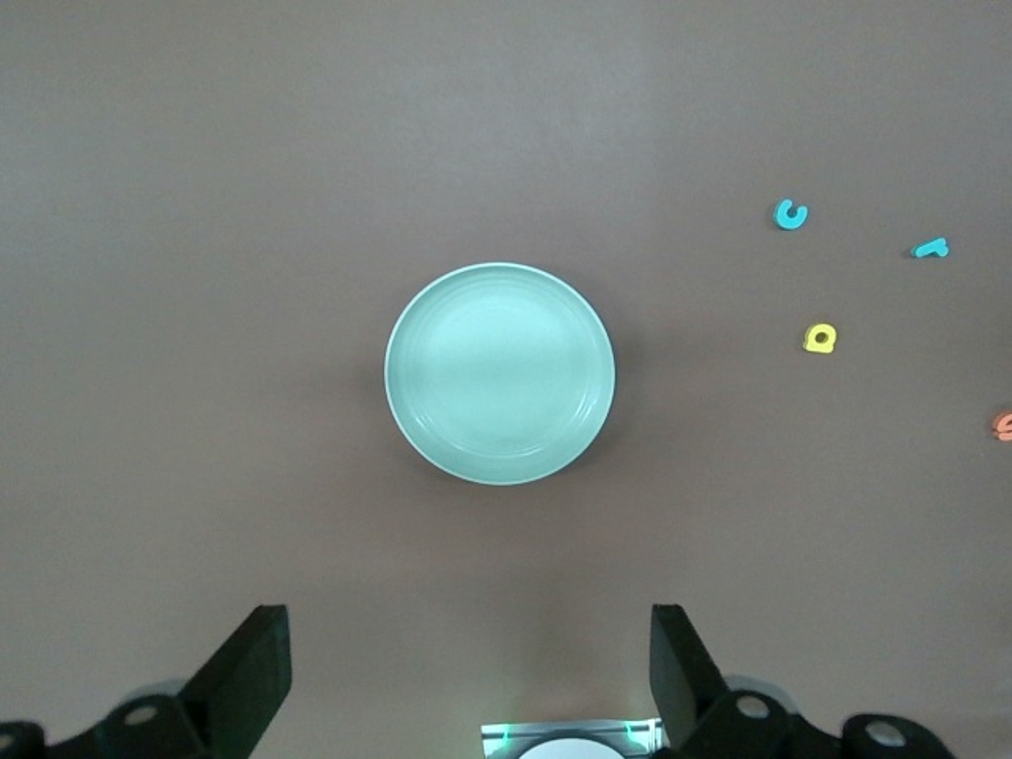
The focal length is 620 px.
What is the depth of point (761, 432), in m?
0.56
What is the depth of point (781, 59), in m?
0.48
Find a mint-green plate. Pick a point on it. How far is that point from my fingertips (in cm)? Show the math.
Where the fingertips would meet: at (472, 618), depth: about 16.4 cm
Mint-green plate: at (500, 362), depth: about 54.6 cm
Forward = object depth - fingertip depth = 54.6 - 16.4 = 38.2 cm
Right of the fingertips: about 0.1 cm
Down from the fingertips: about -8.3 cm
Total distance = sqrt(forward^2 + right^2 + down^2) = sqrt(38.2^2 + 0.1^2 + (-8.3)^2) = 39.1 cm
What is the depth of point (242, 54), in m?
0.49
